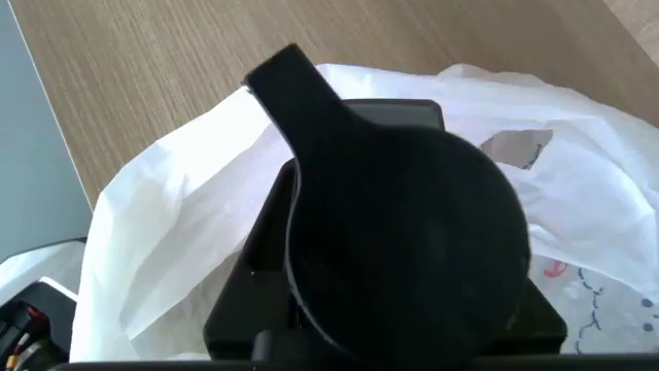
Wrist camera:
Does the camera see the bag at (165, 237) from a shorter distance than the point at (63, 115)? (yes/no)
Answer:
yes
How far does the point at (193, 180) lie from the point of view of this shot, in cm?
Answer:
Looks like 17.7 centimetres.
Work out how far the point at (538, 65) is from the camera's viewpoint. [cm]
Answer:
About 29.5 centimetres from the camera.
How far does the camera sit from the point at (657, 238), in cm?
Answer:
About 15.9 centimetres from the camera.
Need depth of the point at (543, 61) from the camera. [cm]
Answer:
The camera is 29.6 centimetres from the point at (543, 61).
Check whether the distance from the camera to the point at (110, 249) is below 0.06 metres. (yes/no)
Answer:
no
